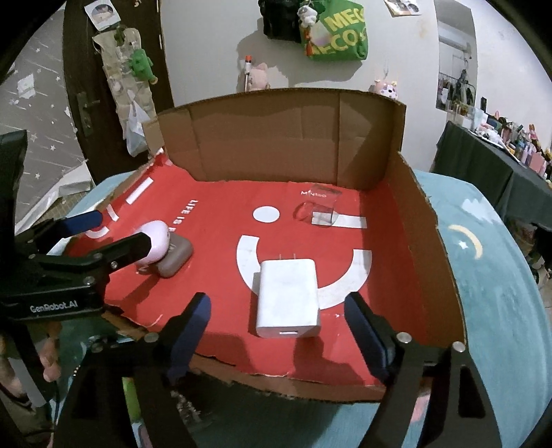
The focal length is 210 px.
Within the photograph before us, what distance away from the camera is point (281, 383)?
10.1cm

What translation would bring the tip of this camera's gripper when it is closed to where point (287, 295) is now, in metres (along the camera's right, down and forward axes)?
(0.006, 0.003, 0.017)

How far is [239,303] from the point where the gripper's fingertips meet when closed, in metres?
0.056

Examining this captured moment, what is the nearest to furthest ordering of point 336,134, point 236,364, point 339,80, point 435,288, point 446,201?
1. point 435,288
2. point 236,364
3. point 336,134
4. point 446,201
5. point 339,80

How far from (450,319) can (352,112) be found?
9.26 inches

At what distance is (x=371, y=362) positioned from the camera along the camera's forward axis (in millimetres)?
71

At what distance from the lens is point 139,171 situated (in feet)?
0.843

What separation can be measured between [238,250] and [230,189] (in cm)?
13.0

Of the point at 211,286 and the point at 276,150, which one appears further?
the point at 276,150

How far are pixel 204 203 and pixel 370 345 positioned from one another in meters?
0.273

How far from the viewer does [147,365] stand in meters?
0.053

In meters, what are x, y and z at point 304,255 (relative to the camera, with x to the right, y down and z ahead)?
(0.027, 0.016, 0.205)

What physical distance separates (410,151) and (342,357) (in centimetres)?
136.2

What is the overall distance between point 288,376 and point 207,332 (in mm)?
73

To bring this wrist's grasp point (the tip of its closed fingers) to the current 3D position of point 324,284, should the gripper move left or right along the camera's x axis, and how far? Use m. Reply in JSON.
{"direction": "right", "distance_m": 0.041}

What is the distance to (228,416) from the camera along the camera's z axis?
106mm

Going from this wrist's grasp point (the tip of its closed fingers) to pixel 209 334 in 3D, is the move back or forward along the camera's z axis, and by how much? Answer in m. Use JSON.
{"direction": "forward", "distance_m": 0.022}

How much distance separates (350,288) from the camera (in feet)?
0.570

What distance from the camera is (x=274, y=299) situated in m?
0.144

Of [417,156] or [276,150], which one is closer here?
[276,150]

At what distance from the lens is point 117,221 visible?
0.229 meters

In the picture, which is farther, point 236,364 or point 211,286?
point 211,286

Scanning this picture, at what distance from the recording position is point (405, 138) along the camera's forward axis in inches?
39.46

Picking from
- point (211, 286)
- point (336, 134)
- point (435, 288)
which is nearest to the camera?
point (435, 288)

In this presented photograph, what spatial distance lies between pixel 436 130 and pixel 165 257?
145.5 centimetres

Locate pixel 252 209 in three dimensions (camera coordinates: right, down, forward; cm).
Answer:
(-3.0, -3.7, 26.4)

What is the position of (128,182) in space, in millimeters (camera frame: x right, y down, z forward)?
(-213, -82, 242)
